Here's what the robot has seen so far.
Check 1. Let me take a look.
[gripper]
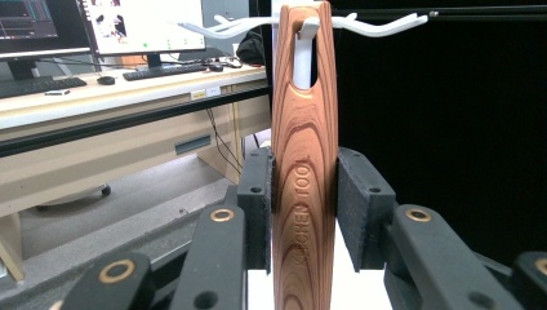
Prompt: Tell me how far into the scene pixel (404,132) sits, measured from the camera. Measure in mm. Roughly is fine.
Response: about 1172 mm

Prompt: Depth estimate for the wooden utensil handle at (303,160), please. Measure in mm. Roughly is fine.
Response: about 95 mm

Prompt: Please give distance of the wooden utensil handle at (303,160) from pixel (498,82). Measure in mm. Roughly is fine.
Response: about 1083 mm

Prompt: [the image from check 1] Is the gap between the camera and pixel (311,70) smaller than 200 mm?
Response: yes

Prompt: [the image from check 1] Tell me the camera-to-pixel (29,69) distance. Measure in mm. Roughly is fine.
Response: about 1407 mm

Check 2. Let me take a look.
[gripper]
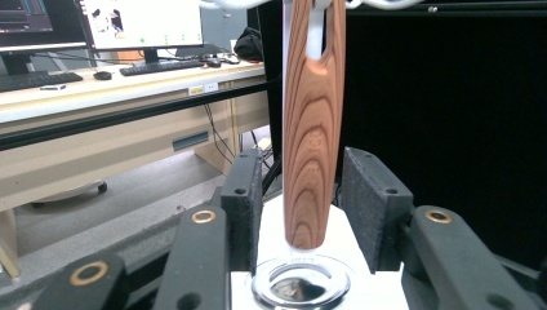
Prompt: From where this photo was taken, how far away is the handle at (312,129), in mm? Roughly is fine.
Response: about 95 mm

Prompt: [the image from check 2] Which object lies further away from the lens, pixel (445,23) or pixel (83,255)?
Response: pixel (83,255)

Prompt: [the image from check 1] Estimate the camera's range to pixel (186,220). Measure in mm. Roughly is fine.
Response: about 1607 mm

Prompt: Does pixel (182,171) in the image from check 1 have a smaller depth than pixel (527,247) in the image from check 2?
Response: no

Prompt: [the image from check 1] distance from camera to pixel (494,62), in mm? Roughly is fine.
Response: about 872 mm

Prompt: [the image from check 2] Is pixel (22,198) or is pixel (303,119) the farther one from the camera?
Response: pixel (22,198)

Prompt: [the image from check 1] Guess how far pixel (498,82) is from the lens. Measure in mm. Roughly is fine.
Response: about 880 mm

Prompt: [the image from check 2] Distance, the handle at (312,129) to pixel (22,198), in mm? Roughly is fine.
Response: about 1513 mm

